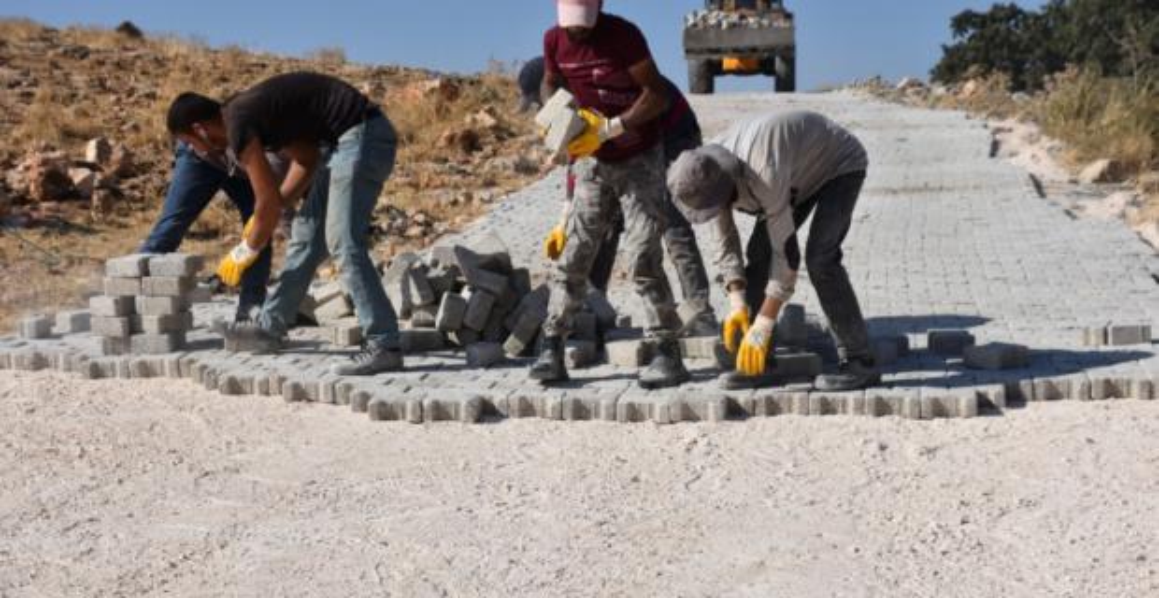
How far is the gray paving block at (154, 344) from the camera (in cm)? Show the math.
Edges: (129, 344), (185, 342)
Real span ≈ 28.3 cm
Span in pixels = √((185 − 129)² + (344 − 342)²) = 56 px
Focal length ≈ 1380 px
Distance from the camera = focal length × real span ÷ span in pixels = 1380 × 28.3 ÷ 56 = 697.4 cm
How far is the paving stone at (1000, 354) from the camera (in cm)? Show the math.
Edges: (962, 355), (1030, 355)
Real span ≈ 28.6 cm
Span in pixels = 1030 − 962 = 68 px
Distance from the camera = focal length × real span ÷ span in pixels = 1380 × 28.6 ÷ 68 = 580.4 cm
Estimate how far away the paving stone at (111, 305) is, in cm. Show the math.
Edges: (88, 306), (134, 305)
Real span ≈ 23.5 cm
Span in pixels = √((134 − 88)² + (306 − 305)²) = 46 px
Distance from the camera = focal length × real span ÷ span in pixels = 1380 × 23.5 ÷ 46 = 705.0 cm
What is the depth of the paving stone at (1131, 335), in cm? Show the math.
Edges: (1106, 335), (1151, 333)
Real span ≈ 19.9 cm
Span in pixels = √((1151 − 1106)² + (335 − 333)²) = 45 px
Distance from the camera = focal length × real span ÷ span in pixels = 1380 × 19.9 ÷ 45 = 610.3 cm
